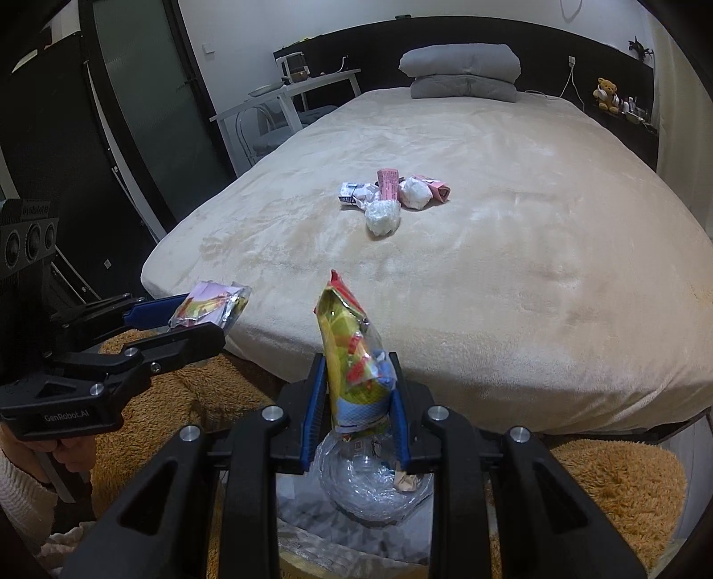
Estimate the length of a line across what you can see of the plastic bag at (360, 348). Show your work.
True span ~ 2.3 cm
Endpoints: (324, 354), (381, 345)
Apparent span = sqrt((381 - 324)**2 + (354 - 345)**2) = 58 px
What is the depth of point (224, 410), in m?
0.403
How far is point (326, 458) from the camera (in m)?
0.510
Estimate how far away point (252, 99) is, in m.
1.065
